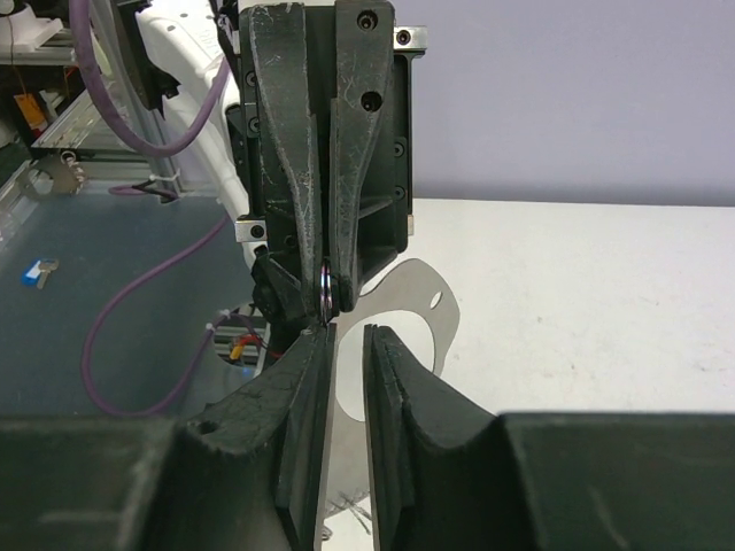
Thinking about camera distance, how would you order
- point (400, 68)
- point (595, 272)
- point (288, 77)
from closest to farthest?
point (288, 77) < point (400, 68) < point (595, 272)

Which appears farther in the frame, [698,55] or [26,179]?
[26,179]

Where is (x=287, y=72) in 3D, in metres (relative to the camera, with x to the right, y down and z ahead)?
(-0.029, -0.074, 0.181)

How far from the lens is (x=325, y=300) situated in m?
0.145

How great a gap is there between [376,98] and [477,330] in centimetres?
46.2

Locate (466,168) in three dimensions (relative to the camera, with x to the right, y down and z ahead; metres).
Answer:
(0.149, -0.161, 0.752)

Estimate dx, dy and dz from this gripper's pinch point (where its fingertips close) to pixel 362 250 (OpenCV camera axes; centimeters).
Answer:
(0.4, -2.8, 5.5)

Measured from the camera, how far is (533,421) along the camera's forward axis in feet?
0.113

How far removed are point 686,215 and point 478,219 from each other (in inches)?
12.15

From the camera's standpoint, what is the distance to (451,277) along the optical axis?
0.665m

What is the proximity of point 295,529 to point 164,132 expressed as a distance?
64.7cm

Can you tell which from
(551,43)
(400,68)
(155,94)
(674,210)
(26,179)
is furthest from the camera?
(26,179)

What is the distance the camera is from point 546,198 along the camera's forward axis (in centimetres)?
78.5

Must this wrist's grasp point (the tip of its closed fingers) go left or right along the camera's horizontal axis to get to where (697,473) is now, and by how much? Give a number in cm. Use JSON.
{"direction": "right", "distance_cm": 2.7}

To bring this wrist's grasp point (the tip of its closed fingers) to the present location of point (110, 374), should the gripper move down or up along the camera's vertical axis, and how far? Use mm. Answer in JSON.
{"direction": "down", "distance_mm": 97}

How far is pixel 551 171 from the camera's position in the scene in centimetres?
74.8

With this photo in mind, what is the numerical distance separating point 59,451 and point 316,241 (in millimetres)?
118

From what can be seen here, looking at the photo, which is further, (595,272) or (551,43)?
(595,272)

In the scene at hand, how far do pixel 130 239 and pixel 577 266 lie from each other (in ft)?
2.078

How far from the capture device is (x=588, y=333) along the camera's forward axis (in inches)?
23.60

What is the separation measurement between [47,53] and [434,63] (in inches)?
38.88

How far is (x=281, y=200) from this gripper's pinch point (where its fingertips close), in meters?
0.073

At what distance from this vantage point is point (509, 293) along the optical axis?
0.644 m

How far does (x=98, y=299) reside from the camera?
0.646m

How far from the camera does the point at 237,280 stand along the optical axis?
662 millimetres

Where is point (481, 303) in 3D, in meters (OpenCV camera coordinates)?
(0.144, 0.035, 0.633)

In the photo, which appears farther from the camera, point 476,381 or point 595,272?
point 595,272
